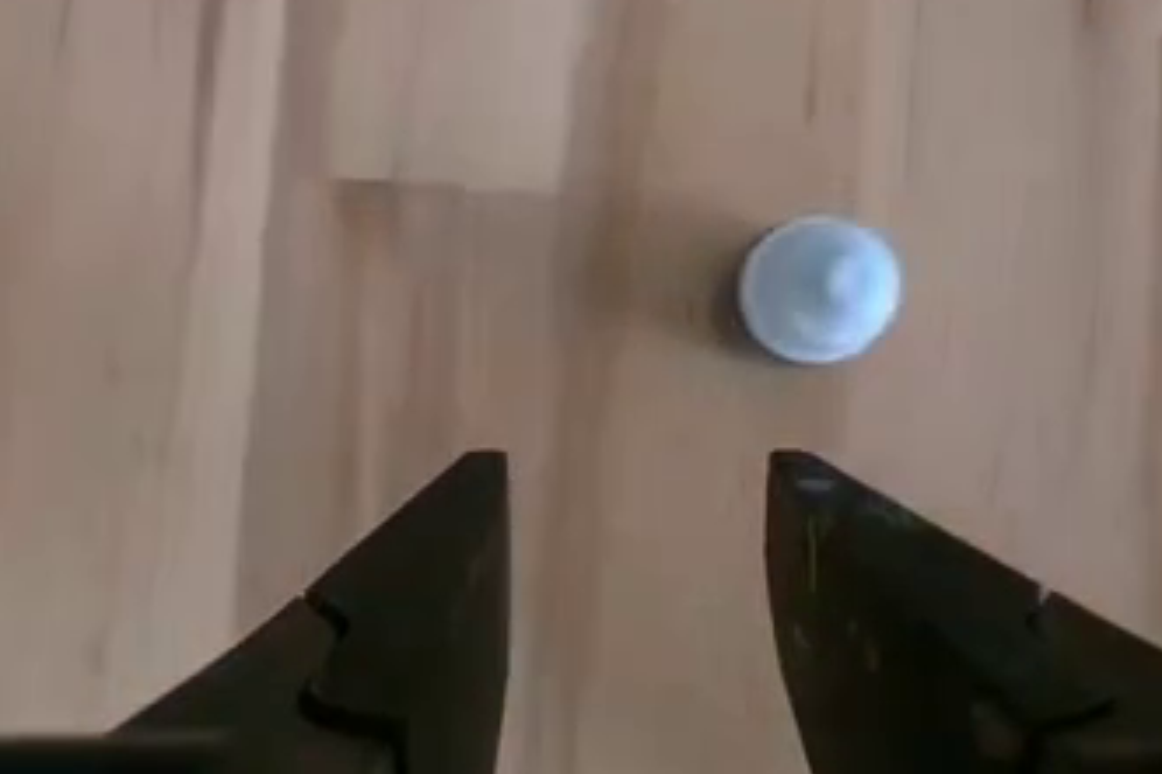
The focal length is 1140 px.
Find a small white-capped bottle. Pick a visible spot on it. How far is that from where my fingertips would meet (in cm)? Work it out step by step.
Where the fingertips would meet: pixel (639, 496), depth ≈ 10.9 cm
Small white-capped bottle: pixel (820, 274), depth ≈ 13.0 cm
Forward = object depth − fingertip depth = 13.0 − 10.9 = 2.1 cm
Right of the fingertips ≈ 2.3 cm
Down from the fingertips ≈ -2.2 cm
Straight-line distance = √(forward² + right² + down²) = √(2.1² + 2.3² + (-2.2)²) = 3.8 cm
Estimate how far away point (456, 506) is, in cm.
9.1
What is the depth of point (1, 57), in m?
0.17
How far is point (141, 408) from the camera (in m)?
0.17
